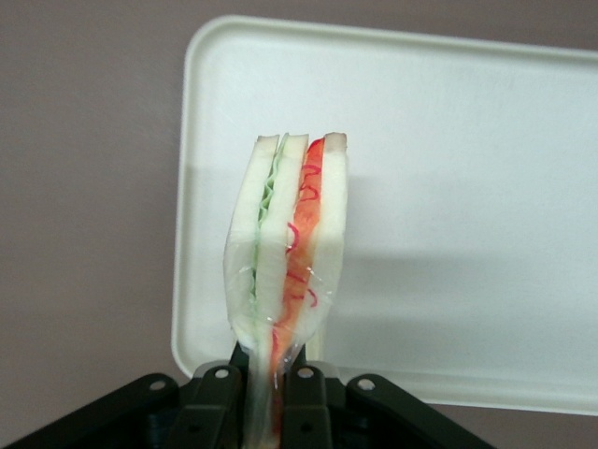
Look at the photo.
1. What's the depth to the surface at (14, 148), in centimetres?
Around 26.4 centimetres.
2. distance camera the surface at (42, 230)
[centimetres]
Around 27.1 centimetres.
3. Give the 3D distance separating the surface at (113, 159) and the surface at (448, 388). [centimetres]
Around 31.2 centimetres.
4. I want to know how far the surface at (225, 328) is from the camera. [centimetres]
Around 27.9 centimetres.
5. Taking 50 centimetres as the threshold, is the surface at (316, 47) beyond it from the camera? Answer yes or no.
No.
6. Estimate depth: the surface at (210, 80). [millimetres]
Around 258 millimetres.
